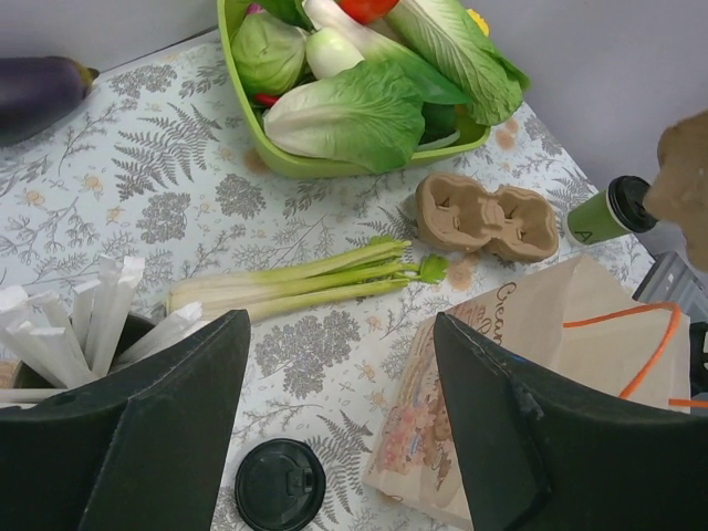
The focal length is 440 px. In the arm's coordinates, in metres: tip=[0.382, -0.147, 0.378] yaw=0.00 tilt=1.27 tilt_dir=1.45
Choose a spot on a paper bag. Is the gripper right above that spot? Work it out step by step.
Paper bag: pixel (601, 356)
Where the gripper would land: (226, 400)
Error right in the image ≈ 0.257 m
Error up in the image ≈ 0.022 m
Image right, in the arm's axes = (cos(yaw), sin(yaw)) = (cos(0.00), sin(0.00)) = (1.000, 0.000)
Image up, in the arm's axes = (-sin(yaw), cos(yaw)) = (0.000, 1.000)
Move = error right × image right + error up × image up = 0.257 × (1.000, 0.000) + 0.022 × (0.000, 1.000) = (0.257, 0.022) m
New position = tip + move = (0.382, -0.147) + (0.257, 0.022) = (0.639, -0.125) m
Distance to move = √(0.257² + 0.022²) = 0.258 m
Lined up (within 0.02 m)? 0.258 ≥ 0.02, so no
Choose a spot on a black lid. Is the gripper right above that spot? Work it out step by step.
Black lid: pixel (281, 481)
Where the gripper would land: (226, 400)
Error right in the image ≈ 0.063 m
Error up in the image ≈ -0.080 m
Image right, in the arm's axes = (cos(yaw), sin(yaw)) = (cos(0.00), sin(0.00)) = (1.000, 0.000)
Image up, in the arm's axes = (-sin(yaw), cos(yaw)) = (0.000, 1.000)
Move = error right × image right + error up × image up = 0.063 × (1.000, 0.000) + (-0.080) × (0.000, 1.000) = (0.063, -0.080) m
New position = tip + move = (0.382, -0.147) + (0.063, -0.080) = (0.445, -0.227) m
Distance to move = √(0.063² + (-0.080)²) = 0.102 m
Lined up (within 0.02 m)? 0.102 ≥ 0.02, so no
